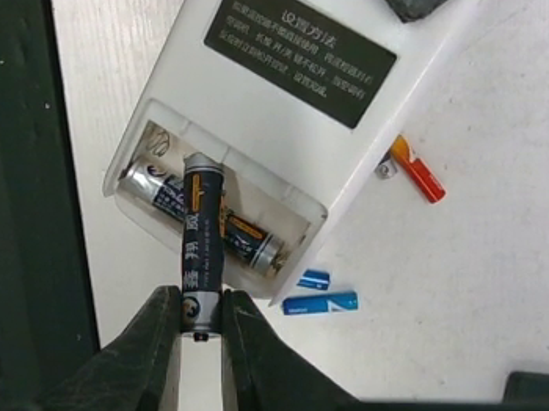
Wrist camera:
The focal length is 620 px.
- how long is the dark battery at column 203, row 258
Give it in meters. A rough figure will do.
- 0.04 meters.
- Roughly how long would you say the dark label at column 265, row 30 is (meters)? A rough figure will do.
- 0.04 meters.
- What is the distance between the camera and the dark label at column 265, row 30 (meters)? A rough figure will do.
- 0.12 meters.
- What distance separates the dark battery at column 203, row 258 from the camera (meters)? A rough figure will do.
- 0.14 meters.
